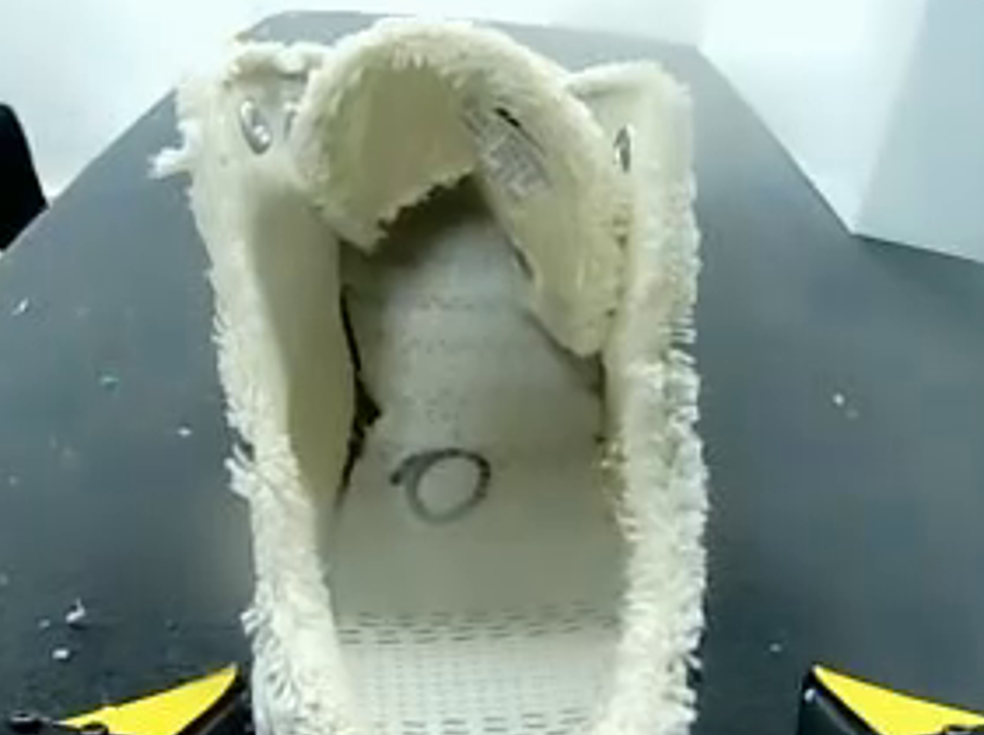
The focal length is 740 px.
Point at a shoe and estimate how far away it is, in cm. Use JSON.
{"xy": [446, 225], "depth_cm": 16.6}
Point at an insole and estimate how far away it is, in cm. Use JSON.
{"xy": [477, 544], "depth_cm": 15.8}
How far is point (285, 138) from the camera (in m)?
0.13
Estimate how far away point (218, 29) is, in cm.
132.7
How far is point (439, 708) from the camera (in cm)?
12.8
